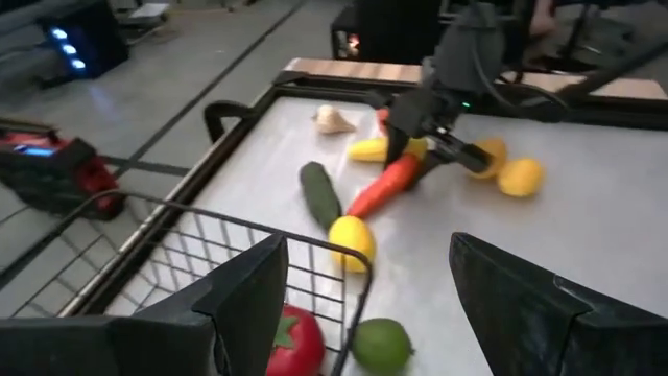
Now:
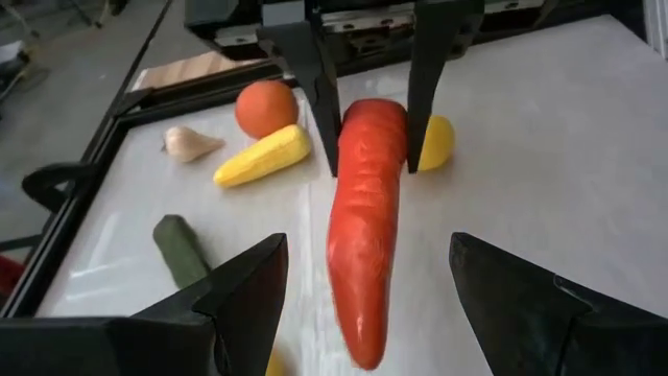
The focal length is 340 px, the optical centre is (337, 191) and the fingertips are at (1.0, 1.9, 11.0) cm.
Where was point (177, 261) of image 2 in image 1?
[315, 194]
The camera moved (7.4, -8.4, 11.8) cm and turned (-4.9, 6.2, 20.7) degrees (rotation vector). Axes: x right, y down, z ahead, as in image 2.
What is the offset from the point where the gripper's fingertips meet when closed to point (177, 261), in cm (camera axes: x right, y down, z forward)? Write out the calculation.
Match in image 1: (315, 194)
Lens distortion: small
Without the rotation = (315, 194) rotated by (4.9, -6.2, -20.7) degrees = (276, 180)
Parallax in x = 276 - 177 = 99 px
Pixels from centre = 276 - 337 = -61 px
Depth = (focal length · move right - pixels from centre · move ahead) / parallax = (340 · 7.4 - (-61) · 11.8) / 99 = (2516 - (-719.8)) / 99 = 3235.8 / 99 = 32.7 cm
Right of the camera = (x - centre x) · depth / focal length = (177 - 337) · 32.7 / 340 = -15.4 cm
Down from the camera = (y - centre y) · depth / focal length = (261 - 191) · 32.7 / 340 = 6.7 cm
From the fingertips = (right, down, depth) - fingertips = (-15.4, 6.7, 32.7) - (1.0, 1.9, 11.0) = (-16.4, 4.8, 21.7) cm
Is that point where the fingertips would close? no
